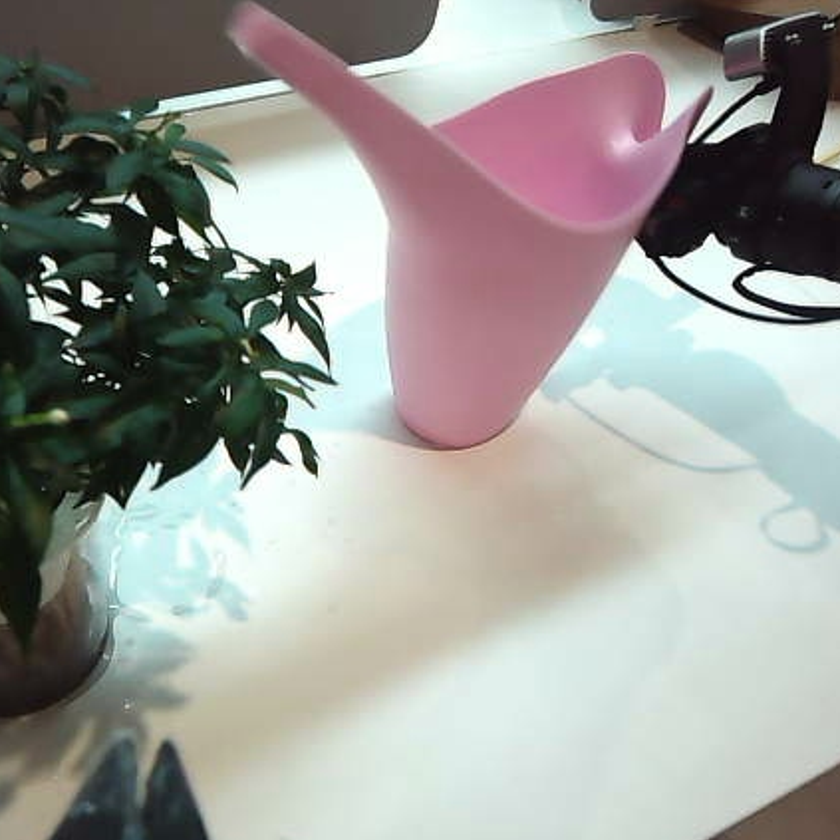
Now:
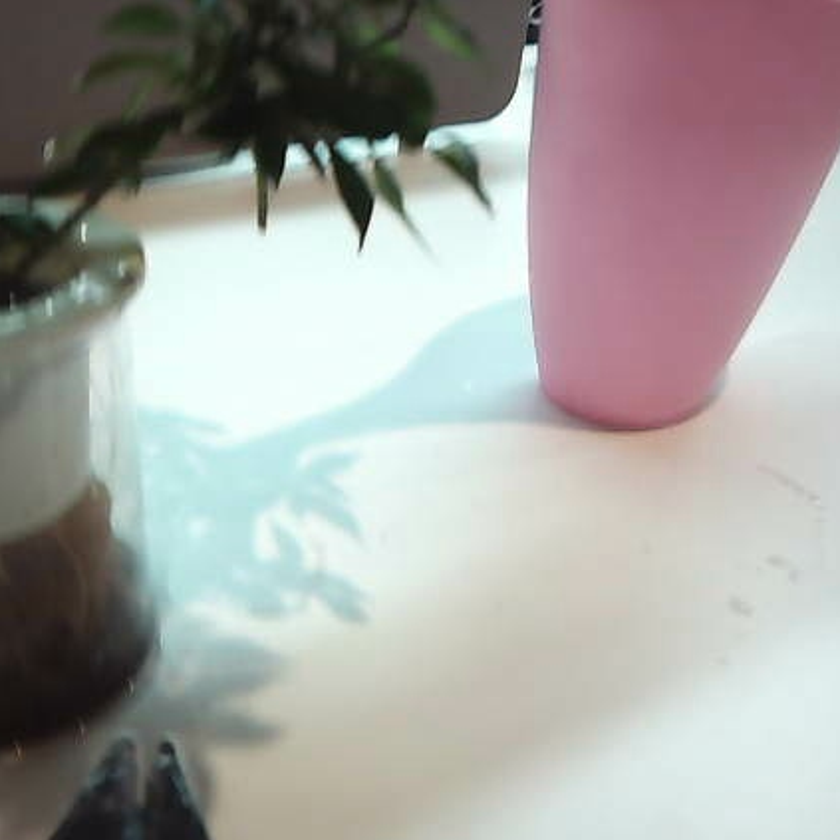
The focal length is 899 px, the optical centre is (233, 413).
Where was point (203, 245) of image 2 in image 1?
hidden
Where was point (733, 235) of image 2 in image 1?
[522, 358]
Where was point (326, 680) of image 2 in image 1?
[218, 664]
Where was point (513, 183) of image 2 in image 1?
hidden
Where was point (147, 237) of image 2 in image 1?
hidden
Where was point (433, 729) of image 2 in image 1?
[279, 701]
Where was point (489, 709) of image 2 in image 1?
[314, 687]
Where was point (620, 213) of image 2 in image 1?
[448, 335]
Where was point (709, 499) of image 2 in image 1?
[489, 519]
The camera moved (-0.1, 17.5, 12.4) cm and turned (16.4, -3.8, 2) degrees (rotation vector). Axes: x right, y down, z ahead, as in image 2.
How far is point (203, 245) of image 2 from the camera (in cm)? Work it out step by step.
Same point in image 1: hidden, so can't triangulate
Depth by eye ≈ 64.1 cm
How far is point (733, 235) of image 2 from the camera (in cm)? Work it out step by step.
Same point in image 1: (522, 358)
Lens distortion: small
With the camera's turn undone = (522, 358) rotated by (-16.4, 3.8, -2) degrees = (600, 609)
Disparity in y = 609 - 235 = 374 px
Pixels from centre = 609 - 413 = 196 px
Depth = (focal length * move down - pixels from centre * move ahead) / disparity = (899 * 17.5 - 196 * 12.4) / 374 = (15732.5 - 2430.4) / 374 = 13302.1 / 374 = 35.6 cm
